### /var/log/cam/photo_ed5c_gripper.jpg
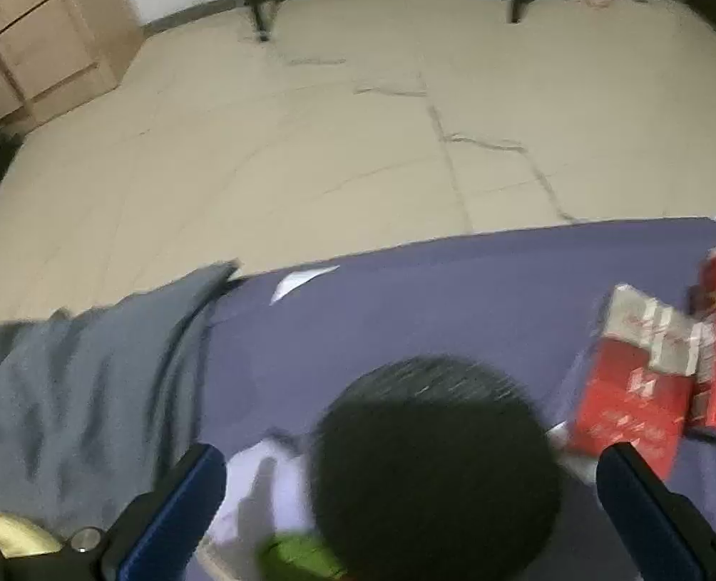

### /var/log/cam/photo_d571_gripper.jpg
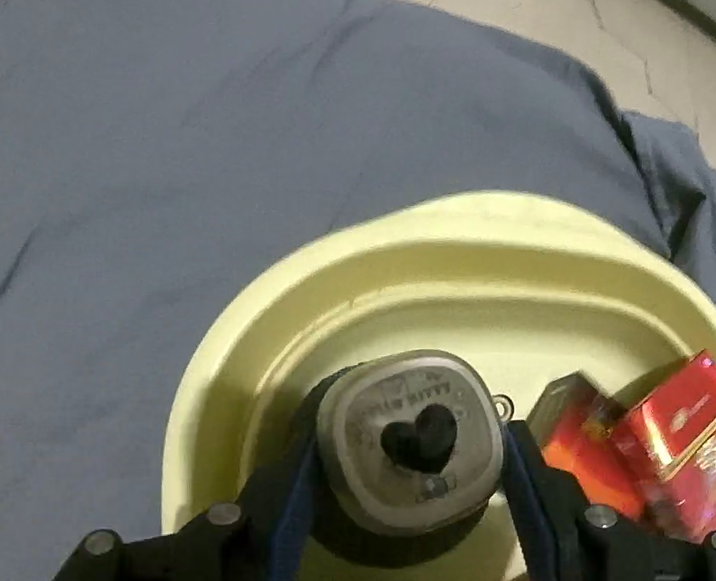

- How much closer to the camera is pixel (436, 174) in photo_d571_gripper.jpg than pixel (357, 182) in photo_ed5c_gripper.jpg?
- 29.4 in
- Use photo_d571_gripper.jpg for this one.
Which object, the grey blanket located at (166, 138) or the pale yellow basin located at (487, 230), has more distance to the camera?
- The grey blanket
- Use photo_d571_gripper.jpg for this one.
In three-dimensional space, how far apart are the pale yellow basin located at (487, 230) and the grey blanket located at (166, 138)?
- 6.3 in
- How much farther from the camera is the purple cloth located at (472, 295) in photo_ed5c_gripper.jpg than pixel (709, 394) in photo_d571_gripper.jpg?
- 3.9 in
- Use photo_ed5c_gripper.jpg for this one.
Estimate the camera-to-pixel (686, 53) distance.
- 45.7 in
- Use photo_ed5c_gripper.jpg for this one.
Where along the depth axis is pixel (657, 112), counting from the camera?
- 39.1 in
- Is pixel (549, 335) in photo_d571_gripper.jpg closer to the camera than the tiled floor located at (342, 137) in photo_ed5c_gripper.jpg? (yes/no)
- Yes
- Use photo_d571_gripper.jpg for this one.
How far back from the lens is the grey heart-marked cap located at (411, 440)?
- 3.6 in
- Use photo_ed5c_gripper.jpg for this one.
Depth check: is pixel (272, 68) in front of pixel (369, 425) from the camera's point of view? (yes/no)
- No
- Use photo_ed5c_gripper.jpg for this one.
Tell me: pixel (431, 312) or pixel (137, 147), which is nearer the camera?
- Pixel (431, 312)
